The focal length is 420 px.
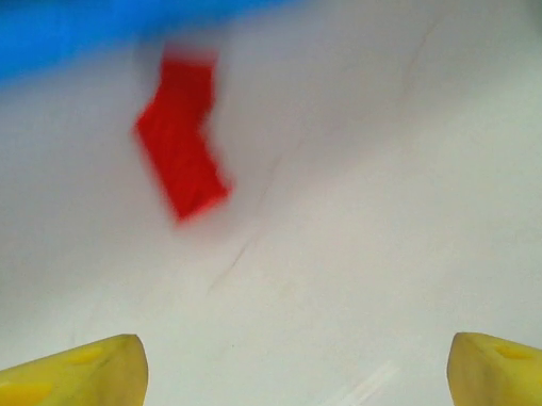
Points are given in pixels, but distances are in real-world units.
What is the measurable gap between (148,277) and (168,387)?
0.059m

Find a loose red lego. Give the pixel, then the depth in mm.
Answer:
(182, 142), 233 mm

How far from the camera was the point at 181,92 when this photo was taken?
23.9 cm

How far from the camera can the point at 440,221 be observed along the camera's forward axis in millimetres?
295

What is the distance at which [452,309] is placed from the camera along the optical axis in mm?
282

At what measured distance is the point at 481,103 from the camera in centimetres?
33.1

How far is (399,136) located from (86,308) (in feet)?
0.755

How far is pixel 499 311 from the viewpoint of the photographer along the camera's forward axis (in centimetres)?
29.2

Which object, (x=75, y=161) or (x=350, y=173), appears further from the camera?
(x=350, y=173)

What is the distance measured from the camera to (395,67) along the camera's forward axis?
12.36 inches

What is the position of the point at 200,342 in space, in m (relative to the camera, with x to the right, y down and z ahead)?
(-0.038, 0.077, 0.233)

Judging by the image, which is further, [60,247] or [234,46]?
[234,46]

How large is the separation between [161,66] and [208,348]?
0.546 feet

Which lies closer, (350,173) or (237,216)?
(237,216)

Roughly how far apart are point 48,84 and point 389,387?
0.887ft

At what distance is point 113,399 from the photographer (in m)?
0.081

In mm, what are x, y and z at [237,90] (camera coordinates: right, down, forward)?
(-21, -73, 273)

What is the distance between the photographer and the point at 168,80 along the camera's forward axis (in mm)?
241
